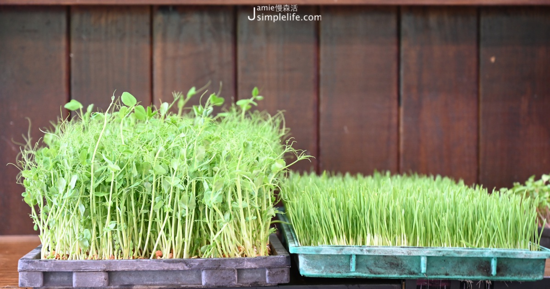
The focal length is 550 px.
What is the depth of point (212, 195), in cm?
64.3
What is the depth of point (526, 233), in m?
0.707
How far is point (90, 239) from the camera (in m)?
0.684
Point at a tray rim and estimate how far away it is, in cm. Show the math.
Pixel: (154, 264)
Endpoints: (17, 266), (288, 259)
Span in pixels = sqrt((288 - 17)^2 + (266 - 259)^2) = 271 px
Real span ≈ 32.0 cm
Depth = focal length * real span / span in pixels = 550 * 32.0 / 271 = 64.9 cm
